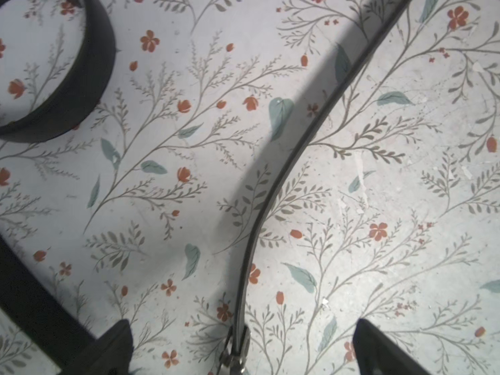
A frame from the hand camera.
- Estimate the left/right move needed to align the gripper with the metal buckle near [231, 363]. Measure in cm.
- Close to 0.7 cm left.
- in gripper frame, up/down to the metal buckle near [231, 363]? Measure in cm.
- You need 8.3 cm down.
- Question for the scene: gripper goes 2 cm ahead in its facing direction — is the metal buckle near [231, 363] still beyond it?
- Yes
